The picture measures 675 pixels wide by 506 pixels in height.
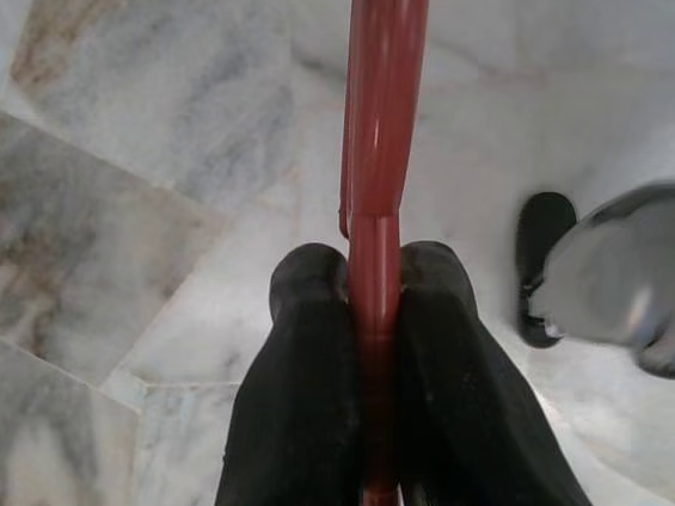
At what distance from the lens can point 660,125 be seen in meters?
0.586

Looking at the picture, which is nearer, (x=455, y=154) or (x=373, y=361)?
(x=373, y=361)

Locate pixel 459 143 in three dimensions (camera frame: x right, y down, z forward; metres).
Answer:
(0.157, -0.140, 0.620)

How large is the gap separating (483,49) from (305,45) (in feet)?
0.739

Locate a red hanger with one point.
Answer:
[384, 140]

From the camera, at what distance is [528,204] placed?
24.19 inches

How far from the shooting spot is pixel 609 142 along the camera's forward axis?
0.595 metres

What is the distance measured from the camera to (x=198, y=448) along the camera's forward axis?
726 millimetres

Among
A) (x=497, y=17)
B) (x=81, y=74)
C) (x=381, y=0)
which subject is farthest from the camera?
(x=81, y=74)

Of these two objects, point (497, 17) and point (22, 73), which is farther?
point (22, 73)

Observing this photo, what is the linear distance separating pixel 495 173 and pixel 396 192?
1.928 feet

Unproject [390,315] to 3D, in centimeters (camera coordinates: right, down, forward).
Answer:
(0.8, 0.9, 7.3)

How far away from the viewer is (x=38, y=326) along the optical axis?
730 millimetres

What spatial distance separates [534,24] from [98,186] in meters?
0.621

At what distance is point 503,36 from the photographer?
593mm

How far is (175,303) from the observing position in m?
0.698

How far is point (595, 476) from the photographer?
0.633 m

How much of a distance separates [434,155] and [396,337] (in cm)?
58.3
